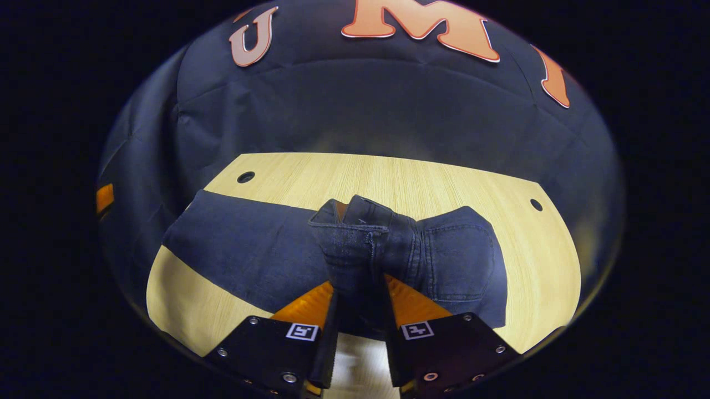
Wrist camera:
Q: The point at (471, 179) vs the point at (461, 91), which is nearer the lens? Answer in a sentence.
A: It looks like the point at (461, 91) is nearer.
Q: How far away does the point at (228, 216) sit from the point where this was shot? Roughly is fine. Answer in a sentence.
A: The point at (228, 216) sits about 0.30 meters away.
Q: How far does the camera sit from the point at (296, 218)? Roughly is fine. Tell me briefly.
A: Roughly 0.30 meters.
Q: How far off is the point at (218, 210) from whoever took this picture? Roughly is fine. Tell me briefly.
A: Roughly 0.31 meters from the viewpoint.
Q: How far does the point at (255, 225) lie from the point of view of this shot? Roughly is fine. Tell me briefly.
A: Depth: 0.29 meters.
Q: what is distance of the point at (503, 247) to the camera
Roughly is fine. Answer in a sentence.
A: The depth is 0.25 meters.
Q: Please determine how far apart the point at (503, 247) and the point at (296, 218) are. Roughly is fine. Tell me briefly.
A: ~0.40 meters
